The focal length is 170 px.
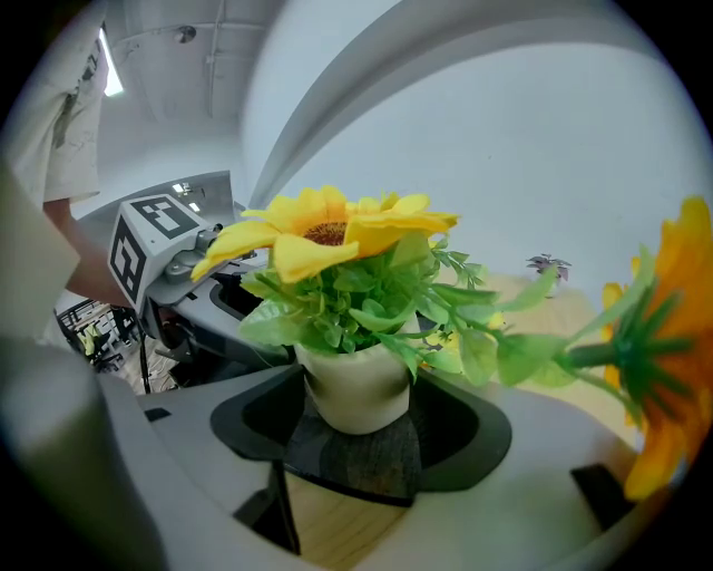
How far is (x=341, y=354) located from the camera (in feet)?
0.271

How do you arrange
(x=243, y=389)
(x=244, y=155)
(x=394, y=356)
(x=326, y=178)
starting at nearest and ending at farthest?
(x=243, y=389) → (x=394, y=356) → (x=326, y=178) → (x=244, y=155)

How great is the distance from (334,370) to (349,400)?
0.027 meters

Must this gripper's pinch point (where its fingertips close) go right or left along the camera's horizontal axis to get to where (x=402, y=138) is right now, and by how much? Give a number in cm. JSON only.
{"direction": "right", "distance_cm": 16.0}

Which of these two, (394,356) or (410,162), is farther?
(410,162)

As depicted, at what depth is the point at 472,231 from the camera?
0.381 meters

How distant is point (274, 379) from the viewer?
0.069 m

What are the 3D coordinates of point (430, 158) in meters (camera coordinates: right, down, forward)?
(0.217, -0.356, 0.391)

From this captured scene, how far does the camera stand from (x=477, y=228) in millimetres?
369

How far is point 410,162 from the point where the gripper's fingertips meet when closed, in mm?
573

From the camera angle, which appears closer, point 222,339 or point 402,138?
point 222,339

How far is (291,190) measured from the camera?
1.158 metres

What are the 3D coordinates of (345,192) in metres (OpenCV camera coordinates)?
(-0.039, -0.416, 0.709)

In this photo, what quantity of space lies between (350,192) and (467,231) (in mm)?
512

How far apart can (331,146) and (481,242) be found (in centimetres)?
77.0

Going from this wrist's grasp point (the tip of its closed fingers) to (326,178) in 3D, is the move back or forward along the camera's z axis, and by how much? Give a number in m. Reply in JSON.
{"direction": "forward", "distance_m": 0.677}

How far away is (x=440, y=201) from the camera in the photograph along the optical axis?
42.1 centimetres

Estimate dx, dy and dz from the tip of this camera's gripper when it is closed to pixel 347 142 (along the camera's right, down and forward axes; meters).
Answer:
(-0.025, -0.659, 0.489)

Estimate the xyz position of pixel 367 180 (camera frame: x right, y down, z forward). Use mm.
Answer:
(49, -405, 596)

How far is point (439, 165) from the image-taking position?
381 millimetres

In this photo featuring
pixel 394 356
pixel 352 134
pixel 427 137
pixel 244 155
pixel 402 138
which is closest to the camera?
pixel 394 356

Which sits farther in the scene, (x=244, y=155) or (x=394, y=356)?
(x=244, y=155)

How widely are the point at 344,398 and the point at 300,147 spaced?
1.270 meters

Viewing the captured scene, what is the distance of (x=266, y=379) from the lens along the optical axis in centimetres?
6.7

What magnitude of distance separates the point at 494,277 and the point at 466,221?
0.162 m

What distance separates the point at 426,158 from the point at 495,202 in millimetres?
230

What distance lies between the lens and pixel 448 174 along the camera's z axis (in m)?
0.375
